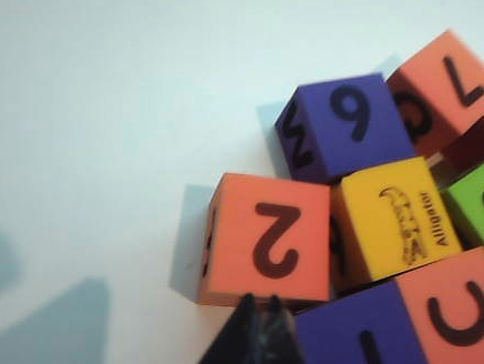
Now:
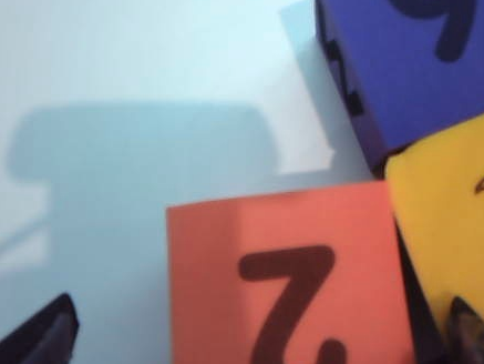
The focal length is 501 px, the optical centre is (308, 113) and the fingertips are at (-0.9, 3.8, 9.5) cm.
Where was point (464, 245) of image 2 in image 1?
[371, 217]
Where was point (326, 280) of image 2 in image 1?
[294, 223]
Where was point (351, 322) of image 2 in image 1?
[303, 244]
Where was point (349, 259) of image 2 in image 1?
[307, 216]
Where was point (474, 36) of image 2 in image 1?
[368, 132]
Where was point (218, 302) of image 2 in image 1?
[243, 221]
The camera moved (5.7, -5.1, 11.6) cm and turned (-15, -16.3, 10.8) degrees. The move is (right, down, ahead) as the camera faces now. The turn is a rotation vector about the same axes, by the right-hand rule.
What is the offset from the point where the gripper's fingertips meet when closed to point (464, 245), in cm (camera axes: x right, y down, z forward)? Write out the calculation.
Match in image 1: (371, 217)
Lens distortion: small
With the camera's turn undone = (371, 217) rotated by (15, 16.3, -10.8) degrees = (530, 59)
Parallax in y = 59 - 245 = -186 px
Pixels from centre = 59 - 113 = -54 px
Depth = (focal length × move down - pixels from centre × move ahead) / parallax = (501 × (-5.1) - (-54) × 11.6) / (-186) = (-2555.1 - (-626.4)) / (-186) = -1928.7 / (-186) = 10.4 cm
Right of the camera = (x - centre x) × depth / focal length = (464 - 308) × 10.4 / 501 = 3.2 cm
Down from the camera = (y - centre y) × depth / focal length = (245 - 113) × 10.4 / 501 = 2.7 cm
From the fingertips = (right, down, depth) - fingertips = (3.2, 2.7, 10.4) - (-0.9, 3.8, 9.5) = (4.1, -1.1, 0.9) cm
Is that point where the fingertips would close? maybe
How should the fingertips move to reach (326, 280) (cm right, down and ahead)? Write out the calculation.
Match in image 1: (294, 223)
Lens distortion: small
With the camera's turn undone = (294, 223) rotated by (15, 16.3, -10.8) degrees = (447, 79)
Parallax in y = 79 - 280 = -201 px
Pixels from centre = 79 - 113 = -34 px
Depth = (focal length × move down - pixels from centre × move ahead) / parallax = (501 × (-5.1) - (-34) × 11.6) / (-201) = (-2555.1 - (-394.4)) / (-201) = -2160.7 / (-201) = 10.7 cm
Right of the camera = (x - centre x) × depth / focal length = (326 - 308) × 10.7 / 501 = 0.4 cm
Down from the camera = (y - centre y) × depth / focal length = (280 - 113) × 10.7 / 501 = 3.6 cm
From the fingertips = (right, down, depth) - fingertips = (0.4, 3.6, 10.7) - (-0.9, 3.8, 9.5) = (1.3, -0.2, 1.2) cm
Is that point where the fingertips would close? maybe
